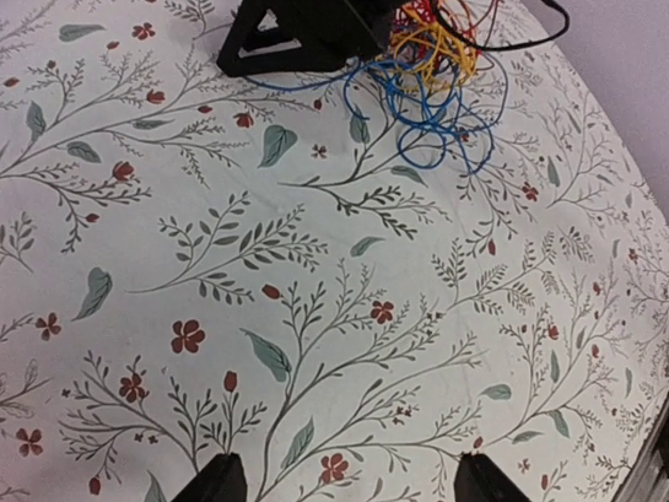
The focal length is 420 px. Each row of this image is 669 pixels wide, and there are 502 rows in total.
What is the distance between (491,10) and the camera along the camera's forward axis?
1.372 ft

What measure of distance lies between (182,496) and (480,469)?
0.209 ft

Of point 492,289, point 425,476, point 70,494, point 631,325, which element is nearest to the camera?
point 70,494

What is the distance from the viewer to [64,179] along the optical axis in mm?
186

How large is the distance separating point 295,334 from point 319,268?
0.127 feet

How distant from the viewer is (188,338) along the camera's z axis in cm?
18.6

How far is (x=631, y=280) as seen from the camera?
13.45 inches

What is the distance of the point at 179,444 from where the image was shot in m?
0.167

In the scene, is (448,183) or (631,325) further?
(631,325)

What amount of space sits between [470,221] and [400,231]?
60 mm

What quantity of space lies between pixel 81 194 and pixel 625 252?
45.5 centimetres

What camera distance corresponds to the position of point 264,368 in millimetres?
194

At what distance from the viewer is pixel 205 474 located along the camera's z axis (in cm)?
8.0

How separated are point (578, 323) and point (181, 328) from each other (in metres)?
0.285

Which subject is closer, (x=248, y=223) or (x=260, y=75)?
(x=248, y=223)

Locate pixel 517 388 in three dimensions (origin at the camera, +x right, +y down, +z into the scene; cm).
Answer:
(11.9, 8.9, 24.5)

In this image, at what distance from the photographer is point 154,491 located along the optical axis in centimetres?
15.5

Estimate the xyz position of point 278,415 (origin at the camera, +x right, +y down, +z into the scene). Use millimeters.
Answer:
(-27, 78, 188)

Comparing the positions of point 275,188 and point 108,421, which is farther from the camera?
point 275,188

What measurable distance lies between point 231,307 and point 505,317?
0.576 feet

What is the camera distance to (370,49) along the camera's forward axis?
7.22 inches

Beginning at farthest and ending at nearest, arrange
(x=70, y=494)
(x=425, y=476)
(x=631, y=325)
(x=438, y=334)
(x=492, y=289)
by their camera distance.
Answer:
1. (x=631, y=325)
2. (x=492, y=289)
3. (x=438, y=334)
4. (x=425, y=476)
5. (x=70, y=494)

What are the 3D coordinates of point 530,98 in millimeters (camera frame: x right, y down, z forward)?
(196, -155, 371)
